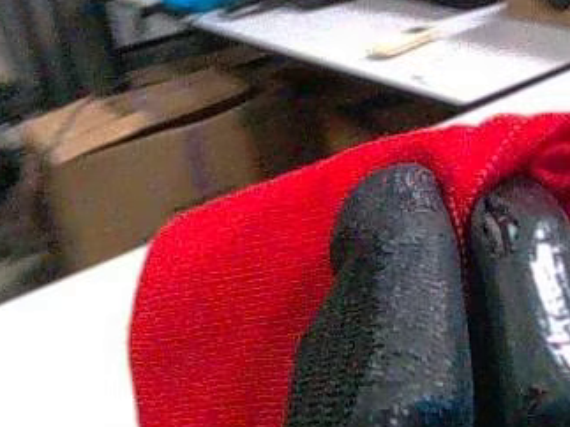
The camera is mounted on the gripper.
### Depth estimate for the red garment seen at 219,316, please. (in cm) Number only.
11.9

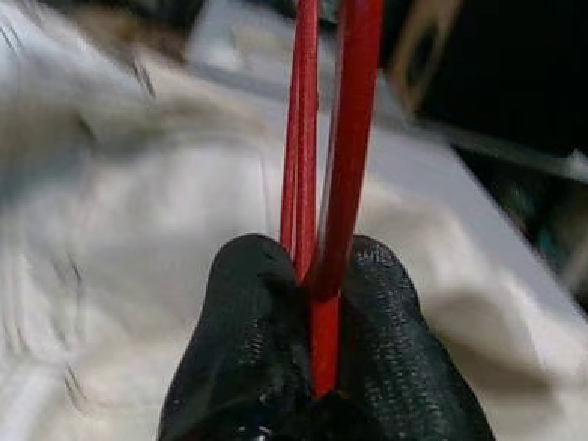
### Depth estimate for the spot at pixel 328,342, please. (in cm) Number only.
6.9

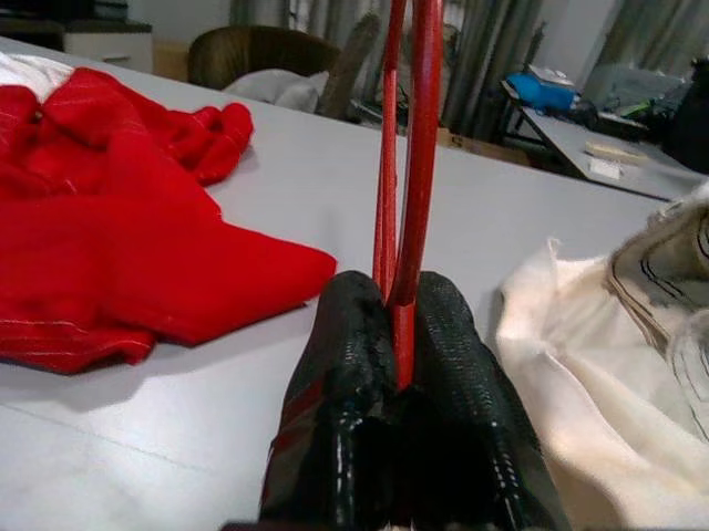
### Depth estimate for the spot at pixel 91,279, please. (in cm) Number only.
21.4

